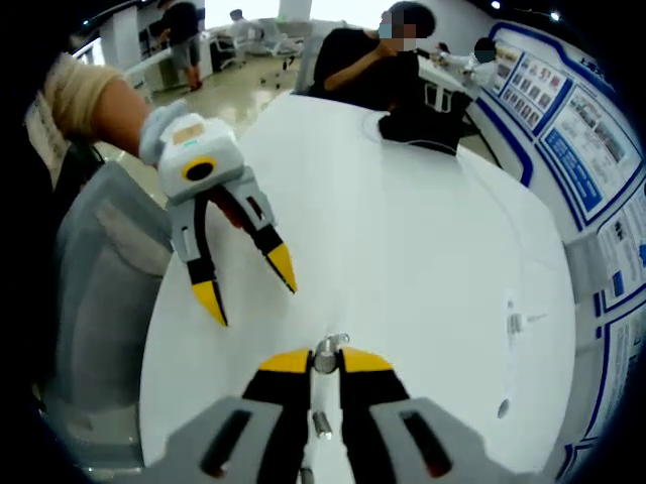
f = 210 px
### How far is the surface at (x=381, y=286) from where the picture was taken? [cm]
27.3 cm

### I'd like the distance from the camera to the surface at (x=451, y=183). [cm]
40.1 cm

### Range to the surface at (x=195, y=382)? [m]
0.183 m

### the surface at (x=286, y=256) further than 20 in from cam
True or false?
false

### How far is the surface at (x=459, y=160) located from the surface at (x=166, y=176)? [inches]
24.2 in

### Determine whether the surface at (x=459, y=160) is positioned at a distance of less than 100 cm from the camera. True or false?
true

